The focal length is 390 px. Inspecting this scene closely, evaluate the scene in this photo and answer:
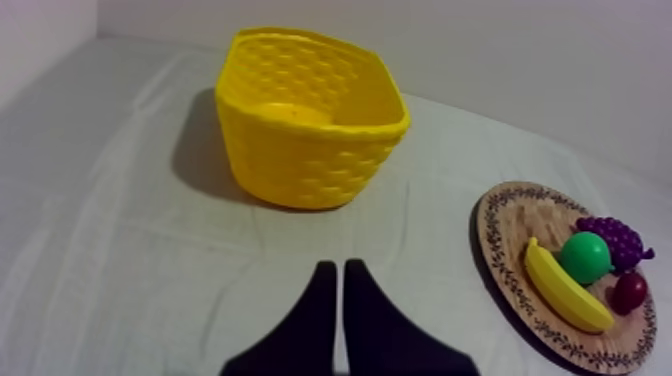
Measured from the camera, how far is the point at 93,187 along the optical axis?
0.340 metres

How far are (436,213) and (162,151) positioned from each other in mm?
332

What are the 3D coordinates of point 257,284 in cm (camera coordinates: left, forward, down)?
(6.6, 31.7, 7.9)

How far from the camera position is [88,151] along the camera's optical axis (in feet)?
1.237

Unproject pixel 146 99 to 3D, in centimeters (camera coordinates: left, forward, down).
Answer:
(26.3, 48.2, -12.7)

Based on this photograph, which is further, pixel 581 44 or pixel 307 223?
pixel 581 44

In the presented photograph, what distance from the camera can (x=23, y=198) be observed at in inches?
11.72

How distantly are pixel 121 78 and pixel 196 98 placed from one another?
5.37 inches

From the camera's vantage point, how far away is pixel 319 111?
0.551m

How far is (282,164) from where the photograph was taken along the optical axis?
13.60 inches

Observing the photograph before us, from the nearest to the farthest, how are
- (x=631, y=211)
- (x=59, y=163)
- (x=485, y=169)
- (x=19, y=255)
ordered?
(x=19, y=255)
(x=59, y=163)
(x=485, y=169)
(x=631, y=211)

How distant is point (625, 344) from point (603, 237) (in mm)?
165

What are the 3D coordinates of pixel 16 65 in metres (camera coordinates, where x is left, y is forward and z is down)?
(0.458, 0.391, -0.180)

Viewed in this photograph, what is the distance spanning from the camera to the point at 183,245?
12.78 inches

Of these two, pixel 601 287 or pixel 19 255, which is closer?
pixel 19 255

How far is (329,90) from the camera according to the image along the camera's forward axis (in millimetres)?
535

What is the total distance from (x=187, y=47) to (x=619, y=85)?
899mm

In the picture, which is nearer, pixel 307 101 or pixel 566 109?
pixel 307 101

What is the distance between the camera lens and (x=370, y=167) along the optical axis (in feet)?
1.227

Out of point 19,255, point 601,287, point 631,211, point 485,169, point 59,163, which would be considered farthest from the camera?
point 631,211

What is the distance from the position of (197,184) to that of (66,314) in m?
0.194

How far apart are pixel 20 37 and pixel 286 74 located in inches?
16.05

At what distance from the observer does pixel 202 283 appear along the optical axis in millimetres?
302
